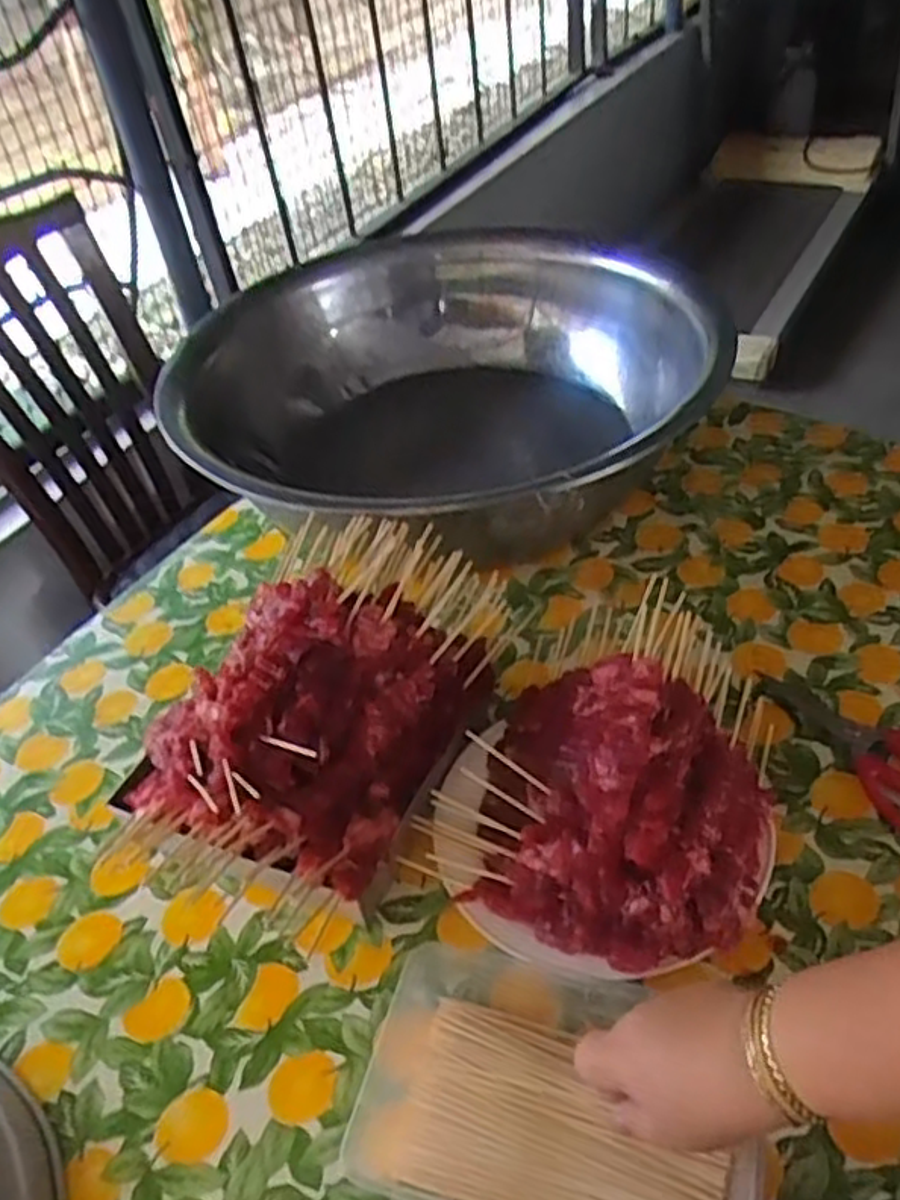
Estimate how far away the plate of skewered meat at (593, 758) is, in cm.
70.0
